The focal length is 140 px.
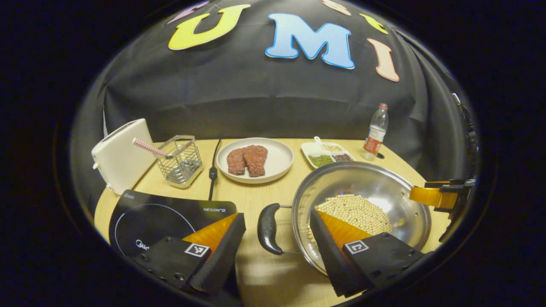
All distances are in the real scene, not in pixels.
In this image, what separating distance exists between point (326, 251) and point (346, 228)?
1.28 inches

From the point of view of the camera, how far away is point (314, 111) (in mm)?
461

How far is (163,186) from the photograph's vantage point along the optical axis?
272 mm

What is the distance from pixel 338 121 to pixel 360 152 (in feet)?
0.553

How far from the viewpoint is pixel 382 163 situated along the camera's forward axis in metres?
0.404

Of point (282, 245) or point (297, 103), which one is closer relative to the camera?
point (282, 245)

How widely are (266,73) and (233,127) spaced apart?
25.9 centimetres

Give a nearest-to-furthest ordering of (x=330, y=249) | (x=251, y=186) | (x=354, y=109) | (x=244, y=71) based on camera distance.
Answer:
(x=330, y=249) < (x=251, y=186) < (x=244, y=71) < (x=354, y=109)

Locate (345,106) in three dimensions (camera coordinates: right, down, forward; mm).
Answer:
(291, -225, 460)

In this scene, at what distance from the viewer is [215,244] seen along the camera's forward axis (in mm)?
77

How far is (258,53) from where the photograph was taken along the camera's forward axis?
0.344m

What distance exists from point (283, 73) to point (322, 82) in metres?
0.145

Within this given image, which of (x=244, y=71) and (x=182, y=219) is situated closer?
(x=182, y=219)

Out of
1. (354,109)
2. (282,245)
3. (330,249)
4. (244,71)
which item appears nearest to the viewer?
(330,249)

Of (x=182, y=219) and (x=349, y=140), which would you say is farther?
(x=349, y=140)

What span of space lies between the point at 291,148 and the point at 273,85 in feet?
0.845

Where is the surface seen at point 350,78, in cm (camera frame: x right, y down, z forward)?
(30.3, -34.5, 38.9)

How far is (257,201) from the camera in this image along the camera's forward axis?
0.262 metres

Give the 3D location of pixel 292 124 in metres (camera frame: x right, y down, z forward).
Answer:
(0.074, -0.136, 0.497)

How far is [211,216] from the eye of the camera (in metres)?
0.158

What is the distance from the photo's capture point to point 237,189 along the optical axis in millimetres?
290

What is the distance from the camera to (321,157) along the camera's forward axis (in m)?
0.390

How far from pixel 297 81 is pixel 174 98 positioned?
1.561ft
